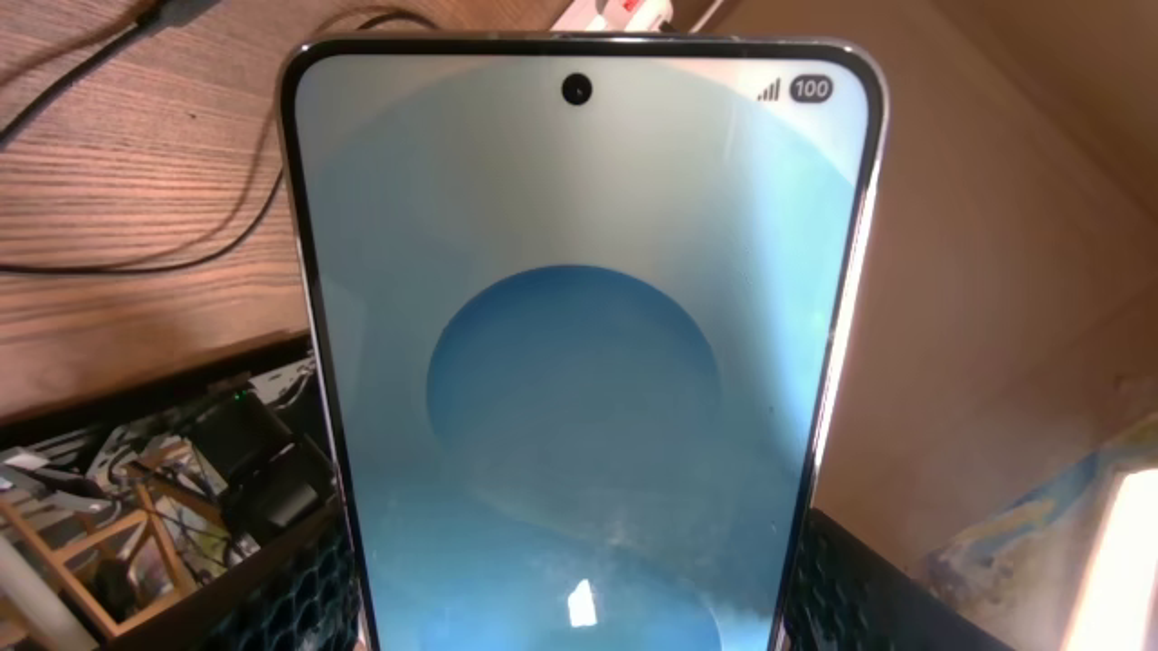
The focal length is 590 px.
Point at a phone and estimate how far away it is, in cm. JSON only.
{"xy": [585, 199], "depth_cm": 7.3}
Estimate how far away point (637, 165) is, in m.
0.071
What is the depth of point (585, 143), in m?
0.070
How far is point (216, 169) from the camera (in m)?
0.319
